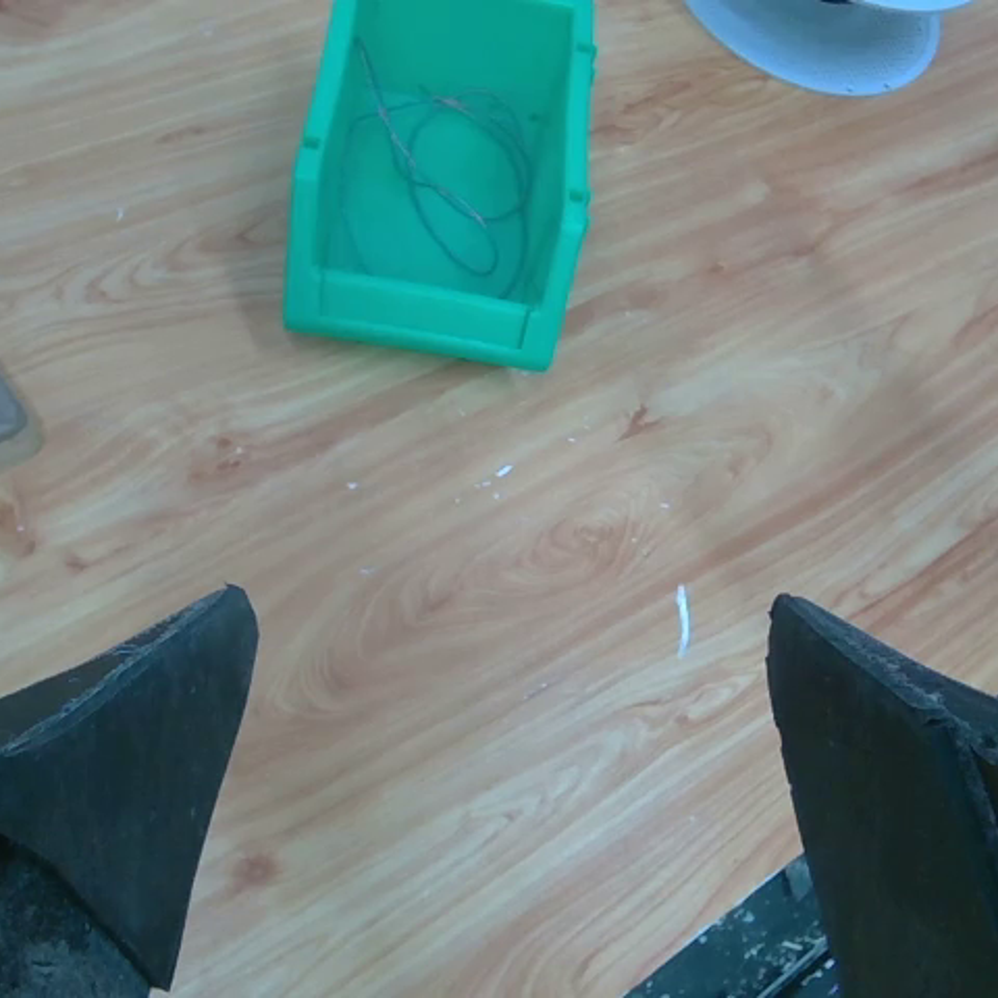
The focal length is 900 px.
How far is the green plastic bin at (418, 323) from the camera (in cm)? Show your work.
Real size ≈ 12.4 cm
Edge pixels: (293, 163), (589, 188)
Apparent size = √((589 − 293)² + (188 − 163)²) = 297 px
Distance = focal length × real size ÷ apparent size = 900 × 12.4 ÷ 297 = 37.6 cm
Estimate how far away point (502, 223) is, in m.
0.468
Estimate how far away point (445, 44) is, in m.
0.448
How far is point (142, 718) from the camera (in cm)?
10.5
